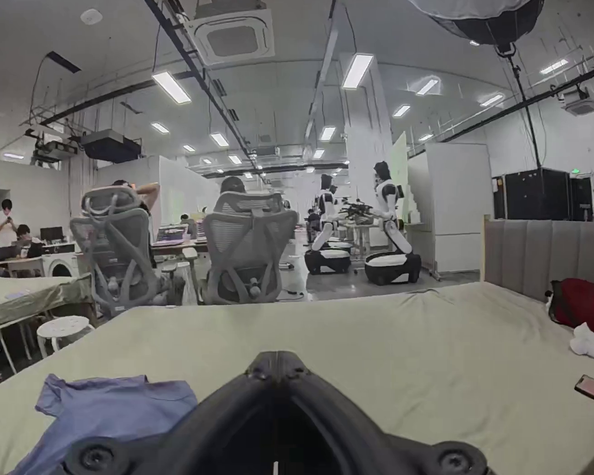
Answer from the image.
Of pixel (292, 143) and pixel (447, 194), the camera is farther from pixel (292, 143).
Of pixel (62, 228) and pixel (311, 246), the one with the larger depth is pixel (62, 228).
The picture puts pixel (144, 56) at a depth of 408 centimetres.
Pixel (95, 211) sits 113 centimetres from the camera.
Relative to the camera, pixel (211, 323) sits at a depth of 100 centimetres.
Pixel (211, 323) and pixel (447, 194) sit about 323 centimetres from each other.
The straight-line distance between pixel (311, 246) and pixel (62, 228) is 645 centimetres.
